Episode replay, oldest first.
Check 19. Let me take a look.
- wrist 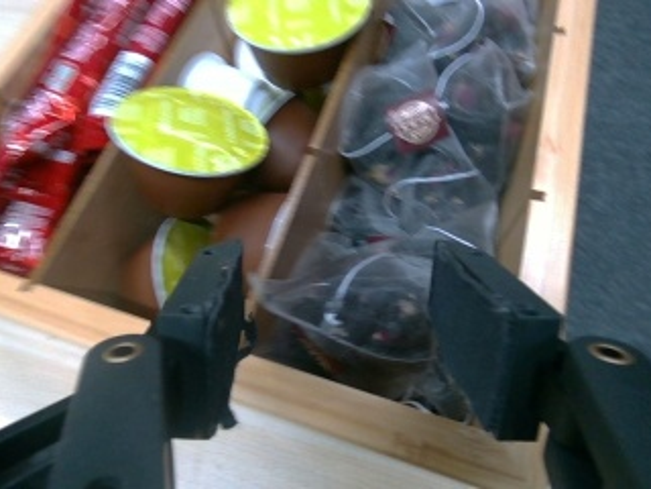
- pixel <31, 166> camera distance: 168 millimetres
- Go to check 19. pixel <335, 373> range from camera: 130 millimetres
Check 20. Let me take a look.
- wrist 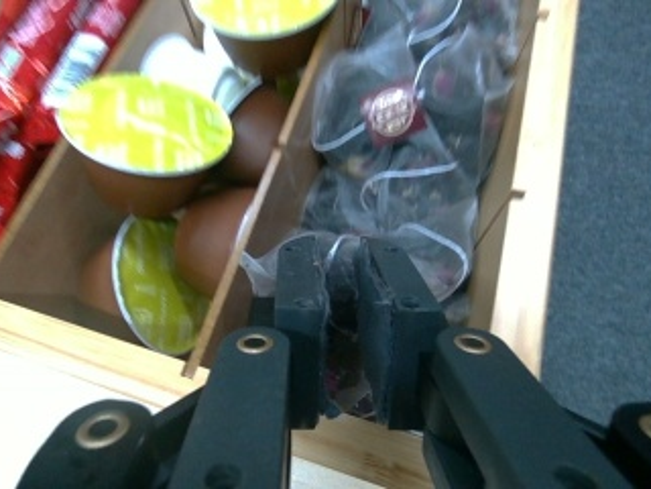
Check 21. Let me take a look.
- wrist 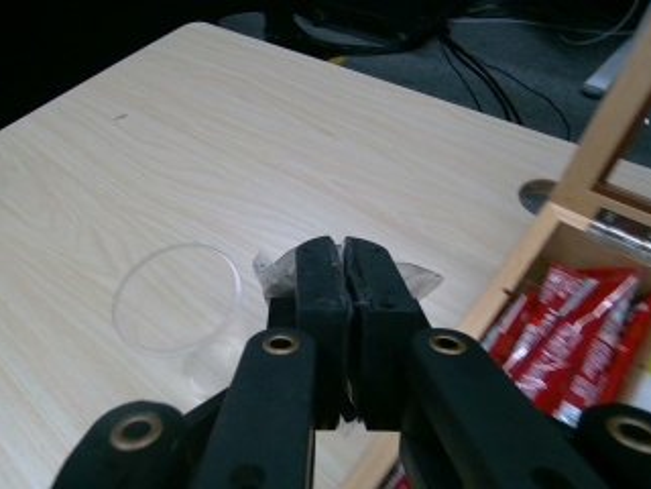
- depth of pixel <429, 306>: 330 millimetres
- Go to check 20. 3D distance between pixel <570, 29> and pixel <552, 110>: 34 millimetres
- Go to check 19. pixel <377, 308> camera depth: 128 millimetres
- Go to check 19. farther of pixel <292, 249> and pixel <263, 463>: Pixel <263, 463>
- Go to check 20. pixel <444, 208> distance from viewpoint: 157 millimetres
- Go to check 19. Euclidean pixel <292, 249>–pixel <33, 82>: 129 millimetres
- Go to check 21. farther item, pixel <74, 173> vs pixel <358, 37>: Pixel <358, 37>
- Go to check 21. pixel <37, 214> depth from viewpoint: 406 millimetres
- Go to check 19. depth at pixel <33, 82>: 171 millimetres
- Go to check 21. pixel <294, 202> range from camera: 401 millimetres
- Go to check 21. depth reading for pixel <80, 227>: 393 millimetres
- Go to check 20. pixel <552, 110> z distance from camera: 134 millimetres
